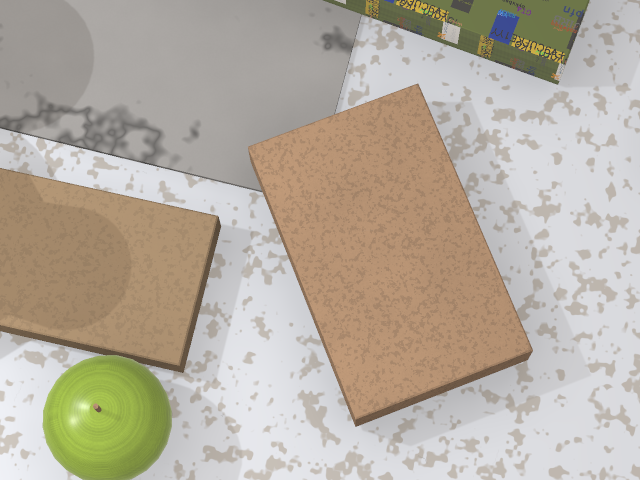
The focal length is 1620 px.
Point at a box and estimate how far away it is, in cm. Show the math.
Pixel: (388, 254)
Opposite edges: (335, 114), (445, 391)
Span in the image = sqrt((445 - 335)^2 + (391 - 114)^2) = 298 px
Actual span: about 15.1 cm
Depth = focal length * actual span / span in the image = 1620 * 15.1 / 298 = 82.1 cm
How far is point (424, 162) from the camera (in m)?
0.82
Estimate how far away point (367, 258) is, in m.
0.81
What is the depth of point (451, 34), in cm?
84.7
